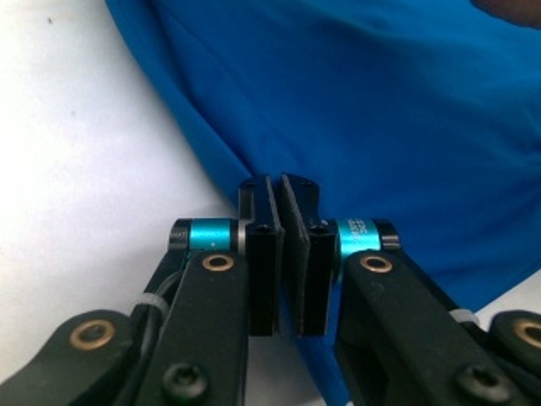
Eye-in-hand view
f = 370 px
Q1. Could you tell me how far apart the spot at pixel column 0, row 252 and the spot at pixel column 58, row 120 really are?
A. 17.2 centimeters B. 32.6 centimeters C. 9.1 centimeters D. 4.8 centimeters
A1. D.

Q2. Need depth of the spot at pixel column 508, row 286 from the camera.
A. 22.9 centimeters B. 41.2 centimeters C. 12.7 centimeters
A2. C.

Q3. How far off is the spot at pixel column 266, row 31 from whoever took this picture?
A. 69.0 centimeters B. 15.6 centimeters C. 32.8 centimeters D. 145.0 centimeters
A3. B.

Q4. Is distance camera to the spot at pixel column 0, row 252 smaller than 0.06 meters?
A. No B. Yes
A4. A.

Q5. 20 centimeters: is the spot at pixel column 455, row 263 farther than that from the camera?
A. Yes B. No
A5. B.

